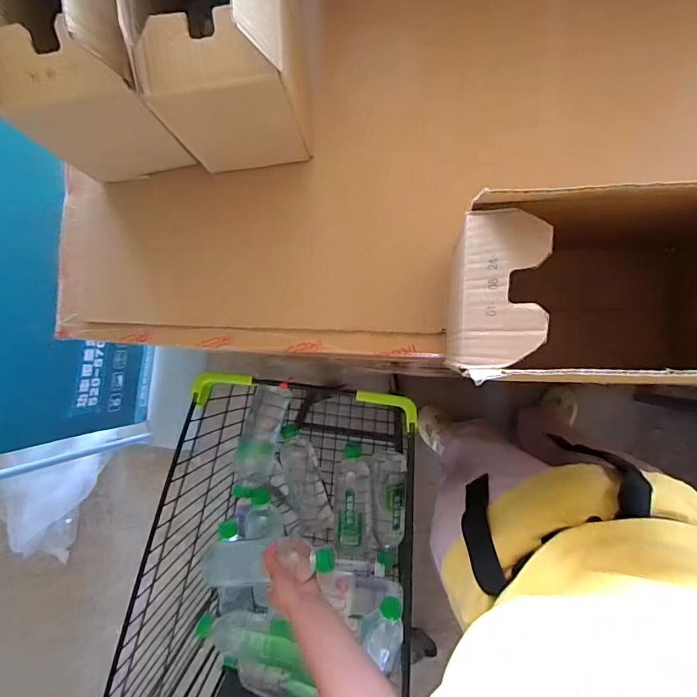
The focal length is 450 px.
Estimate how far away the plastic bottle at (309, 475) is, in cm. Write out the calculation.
Endpoints: (288, 424), (320, 539)
True size ≈ 22.2 cm
Apparent size = √((320 − 288)² + (539 − 424)²) = 119 px
Distance = focal length × true size ÷ apparent size = 450 × 22.2 ÷ 119 = 83.9 cm
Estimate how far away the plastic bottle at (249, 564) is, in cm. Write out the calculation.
Endpoints: (201, 565), (335, 559)
True size ≈ 20.5 cm
Apparent size = √((335 − 201)² + (565 − 559)²) = 134 px
Distance = focal length × true size ÷ apparent size = 450 × 20.5 ÷ 134 = 68.8 cm
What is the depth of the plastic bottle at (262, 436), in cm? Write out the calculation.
Endpoints: (272, 386), (249, 488)
True size ≈ 18.7 cm
Apparent size = √((272 − 249)² + (488 − 386)²) = 105 px
Distance = focal length × true size ÷ apparent size = 450 × 18.7 ÷ 105 = 80.1 cm
